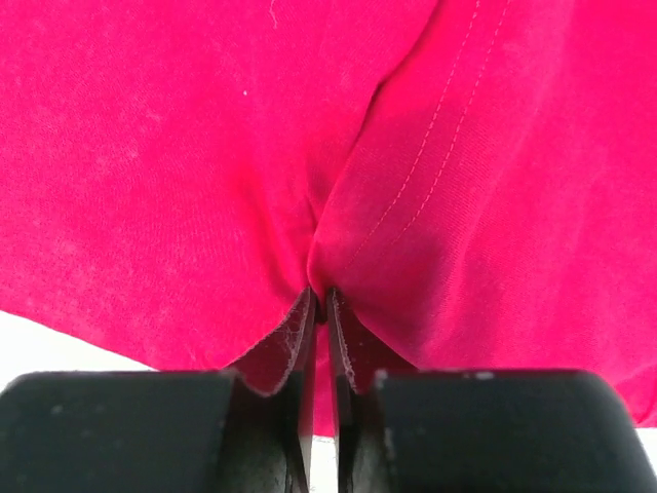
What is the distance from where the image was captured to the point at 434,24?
94 millimetres

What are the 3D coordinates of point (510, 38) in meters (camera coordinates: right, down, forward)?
(0.044, -0.050, 0.095)

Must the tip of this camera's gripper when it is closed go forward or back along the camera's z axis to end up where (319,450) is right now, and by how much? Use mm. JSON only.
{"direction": "forward", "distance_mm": 40}

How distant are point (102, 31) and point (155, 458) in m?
0.121

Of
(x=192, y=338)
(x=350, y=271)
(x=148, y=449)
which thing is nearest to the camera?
(x=148, y=449)

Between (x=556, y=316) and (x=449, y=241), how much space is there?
63 mm

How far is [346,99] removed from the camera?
0.325ft

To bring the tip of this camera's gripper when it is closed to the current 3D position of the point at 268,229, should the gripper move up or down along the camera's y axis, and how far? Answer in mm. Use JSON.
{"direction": "up", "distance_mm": 27}

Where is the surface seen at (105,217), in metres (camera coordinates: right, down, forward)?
(-0.074, -0.010, 0.133)

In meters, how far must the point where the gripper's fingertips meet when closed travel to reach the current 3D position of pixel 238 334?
0.036

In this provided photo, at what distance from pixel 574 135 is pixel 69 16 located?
0.506 feet

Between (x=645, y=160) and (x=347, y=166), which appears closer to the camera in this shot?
(x=347, y=166)

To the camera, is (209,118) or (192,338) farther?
(192,338)

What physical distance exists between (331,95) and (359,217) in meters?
0.033

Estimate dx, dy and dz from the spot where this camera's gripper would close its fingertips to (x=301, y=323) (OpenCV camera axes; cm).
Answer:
(-0.5, 0.1, -3.3)

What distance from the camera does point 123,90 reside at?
11.9 centimetres

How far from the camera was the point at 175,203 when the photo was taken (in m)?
0.134

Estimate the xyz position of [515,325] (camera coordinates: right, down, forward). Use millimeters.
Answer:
(64, 26, 136)

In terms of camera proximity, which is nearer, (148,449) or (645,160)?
(148,449)

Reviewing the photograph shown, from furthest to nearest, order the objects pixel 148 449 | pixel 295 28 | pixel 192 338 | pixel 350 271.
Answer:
pixel 192 338, pixel 350 271, pixel 295 28, pixel 148 449

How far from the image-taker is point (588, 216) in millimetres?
140

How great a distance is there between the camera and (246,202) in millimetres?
137

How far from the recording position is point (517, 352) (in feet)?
0.462

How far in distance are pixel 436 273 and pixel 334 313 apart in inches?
1.27

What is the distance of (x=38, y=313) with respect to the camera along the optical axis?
142mm

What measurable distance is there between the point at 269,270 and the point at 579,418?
0.406 feet

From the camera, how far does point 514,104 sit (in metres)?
0.101
